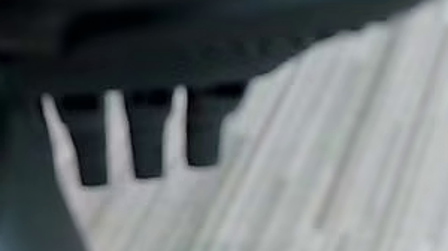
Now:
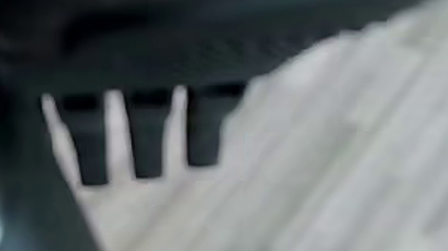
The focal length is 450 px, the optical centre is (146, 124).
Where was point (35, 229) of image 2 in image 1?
on the gripper
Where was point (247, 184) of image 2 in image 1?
[143, 217]
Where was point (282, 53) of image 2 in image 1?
on the gripper
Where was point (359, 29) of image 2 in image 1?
on the gripper
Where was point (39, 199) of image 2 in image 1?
on the gripper
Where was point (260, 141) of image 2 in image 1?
hidden
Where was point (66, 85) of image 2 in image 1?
on the gripper
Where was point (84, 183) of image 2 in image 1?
on the gripper
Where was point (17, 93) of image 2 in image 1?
on the gripper
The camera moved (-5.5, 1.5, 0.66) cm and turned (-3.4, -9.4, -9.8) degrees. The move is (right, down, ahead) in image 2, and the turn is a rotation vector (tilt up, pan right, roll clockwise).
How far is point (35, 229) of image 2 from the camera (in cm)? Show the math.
Match in image 1: it moves with the camera, so can't triangulate
Estimated depth ≈ 6.2 cm
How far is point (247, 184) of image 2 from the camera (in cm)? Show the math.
Match in image 1: (143, 217)
Lens distortion: small
Without the rotation = (143, 217) rotated by (3.4, 9.4, 9.8) degrees = (203, 195)
Parallax in x = 203 - 247 = -44 px
Pixels from centre = 203 - 146 = 57 px
Depth = (focal length · move right - pixels from centre · move ahead) / parallax = (450 · (-5.5) - 57 · 0.66) / (-44) = (-2475 - 37.62) / (-44) = -2512.62 / (-44) = 57.1 cm
